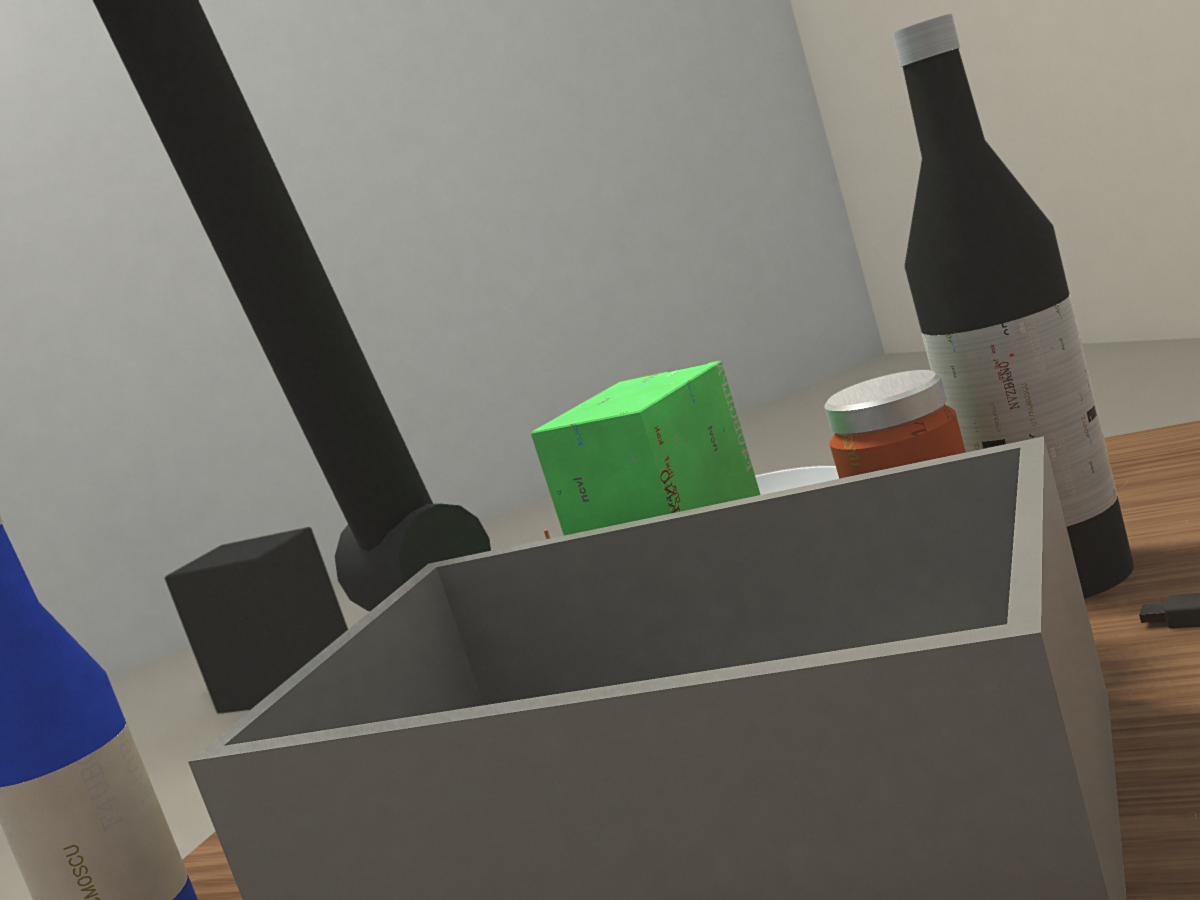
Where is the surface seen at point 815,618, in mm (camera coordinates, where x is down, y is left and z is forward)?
(76, -97, 582)

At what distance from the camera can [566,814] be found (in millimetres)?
422

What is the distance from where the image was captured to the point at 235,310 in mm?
3826

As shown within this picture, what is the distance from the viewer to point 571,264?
4313mm

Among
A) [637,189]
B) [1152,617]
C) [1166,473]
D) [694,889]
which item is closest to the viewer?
[694,889]

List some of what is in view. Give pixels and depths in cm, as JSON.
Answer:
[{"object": "plug", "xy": [1174, 611], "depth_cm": 59.8}]

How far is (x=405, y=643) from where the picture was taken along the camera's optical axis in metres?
0.598

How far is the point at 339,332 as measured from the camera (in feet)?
2.383

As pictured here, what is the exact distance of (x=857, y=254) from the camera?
4.842 meters

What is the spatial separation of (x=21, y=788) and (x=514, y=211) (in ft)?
12.482

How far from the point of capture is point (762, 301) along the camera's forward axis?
183.44 inches

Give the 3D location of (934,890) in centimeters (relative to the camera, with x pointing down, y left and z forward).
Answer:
(13.2, -10.0, 38.8)

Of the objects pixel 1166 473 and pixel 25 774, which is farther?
pixel 1166 473

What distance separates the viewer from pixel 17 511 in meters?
3.580

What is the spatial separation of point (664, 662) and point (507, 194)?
3.723 meters

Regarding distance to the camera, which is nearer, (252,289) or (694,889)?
(694,889)

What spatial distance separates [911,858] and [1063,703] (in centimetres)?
6.6

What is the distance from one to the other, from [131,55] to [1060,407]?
51.2 centimetres
